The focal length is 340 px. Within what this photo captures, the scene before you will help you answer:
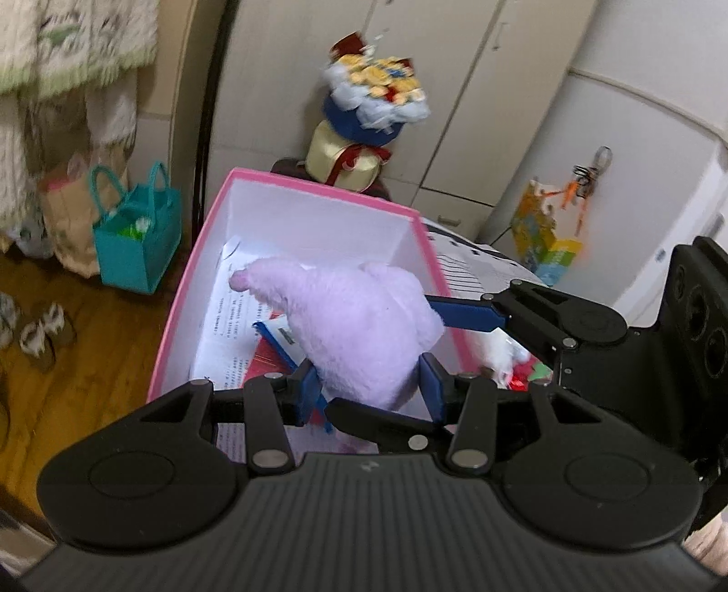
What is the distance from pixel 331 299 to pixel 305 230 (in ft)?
0.785

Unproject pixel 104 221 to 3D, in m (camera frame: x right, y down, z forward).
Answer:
(-0.743, -0.168, 0.740)

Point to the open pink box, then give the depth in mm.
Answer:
(314,187), 333 mm

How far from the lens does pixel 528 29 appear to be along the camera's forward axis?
2.511ft

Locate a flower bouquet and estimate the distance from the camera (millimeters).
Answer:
(369,100), 645 millimeters

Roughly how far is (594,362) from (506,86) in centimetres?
108.5

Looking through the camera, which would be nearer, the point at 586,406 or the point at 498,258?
the point at 586,406

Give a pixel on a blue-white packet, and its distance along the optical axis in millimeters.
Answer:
(278,337), 294 millimeters

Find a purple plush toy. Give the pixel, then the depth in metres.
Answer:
(360, 324), 0.139 metres

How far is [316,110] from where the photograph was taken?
2.926 ft

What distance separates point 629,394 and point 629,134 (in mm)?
960

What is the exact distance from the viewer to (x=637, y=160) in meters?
0.652

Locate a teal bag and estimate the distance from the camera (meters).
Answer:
(137, 242), 0.703 meters

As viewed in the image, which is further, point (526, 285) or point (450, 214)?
point (450, 214)

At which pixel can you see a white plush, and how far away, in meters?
(498,355), 0.341 meters

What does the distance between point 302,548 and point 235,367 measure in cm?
26.3

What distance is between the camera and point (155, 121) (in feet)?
2.884

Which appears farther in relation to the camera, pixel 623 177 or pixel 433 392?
pixel 623 177

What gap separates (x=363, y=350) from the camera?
0.136 metres

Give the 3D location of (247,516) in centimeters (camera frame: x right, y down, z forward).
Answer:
(-2.0, 3.8, 4.3)

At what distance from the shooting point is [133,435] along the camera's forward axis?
2.24 inches

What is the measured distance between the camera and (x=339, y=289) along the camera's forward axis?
14.4 cm

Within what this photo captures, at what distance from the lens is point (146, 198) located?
0.875 meters
